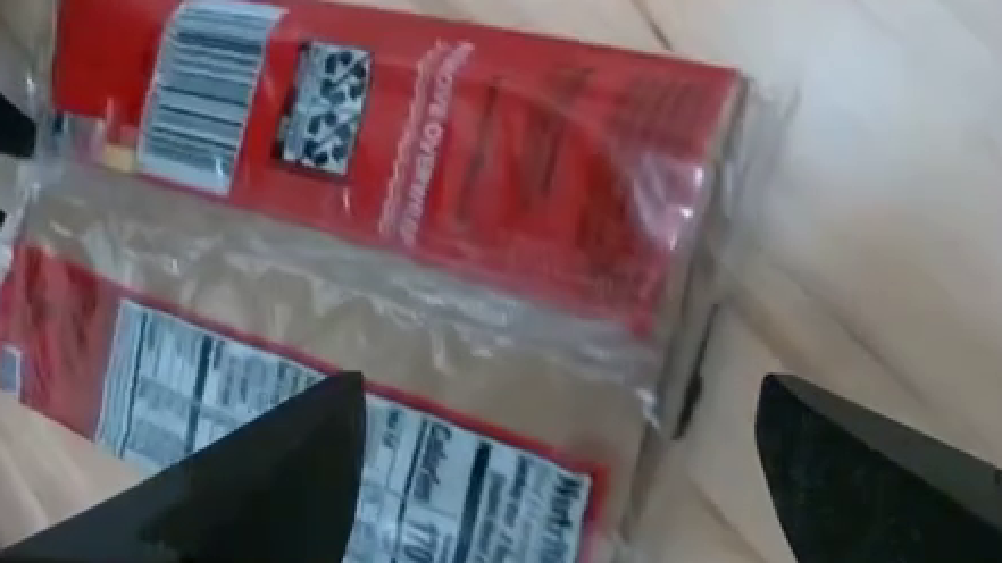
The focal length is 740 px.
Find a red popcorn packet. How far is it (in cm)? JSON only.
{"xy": [501, 153], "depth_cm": 11.9}
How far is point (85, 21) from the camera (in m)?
0.166
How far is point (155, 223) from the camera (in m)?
0.154
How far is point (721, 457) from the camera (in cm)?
11.2
